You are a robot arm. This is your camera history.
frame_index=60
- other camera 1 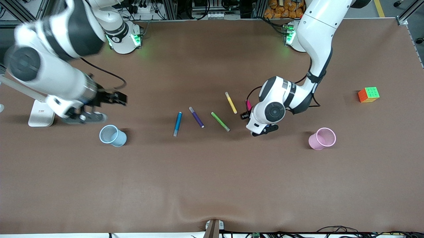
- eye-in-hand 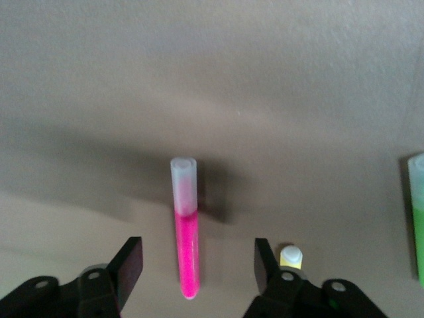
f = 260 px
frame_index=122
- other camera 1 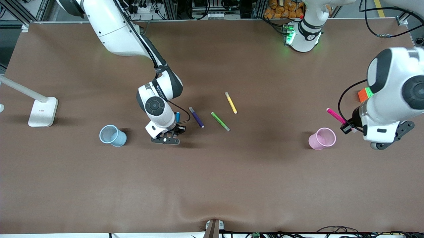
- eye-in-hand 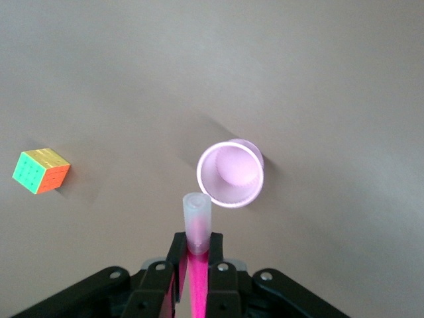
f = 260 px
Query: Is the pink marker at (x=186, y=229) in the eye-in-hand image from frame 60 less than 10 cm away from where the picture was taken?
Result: No.
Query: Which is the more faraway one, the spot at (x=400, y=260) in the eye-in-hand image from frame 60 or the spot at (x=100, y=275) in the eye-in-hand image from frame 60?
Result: spot at (x=400, y=260) in the eye-in-hand image from frame 60
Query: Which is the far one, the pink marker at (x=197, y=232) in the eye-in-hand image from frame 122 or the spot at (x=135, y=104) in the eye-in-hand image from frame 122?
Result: spot at (x=135, y=104) in the eye-in-hand image from frame 122
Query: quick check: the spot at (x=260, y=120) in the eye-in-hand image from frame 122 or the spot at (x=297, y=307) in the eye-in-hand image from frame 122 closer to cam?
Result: spot at (x=297, y=307) in the eye-in-hand image from frame 122
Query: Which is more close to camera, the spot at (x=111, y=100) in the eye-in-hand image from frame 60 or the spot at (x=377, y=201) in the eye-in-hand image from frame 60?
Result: spot at (x=111, y=100) in the eye-in-hand image from frame 60
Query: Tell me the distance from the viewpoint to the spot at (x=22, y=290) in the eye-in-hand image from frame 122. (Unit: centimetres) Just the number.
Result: 60.9
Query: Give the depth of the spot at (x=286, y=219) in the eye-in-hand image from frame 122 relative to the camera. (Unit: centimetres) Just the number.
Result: 43.2
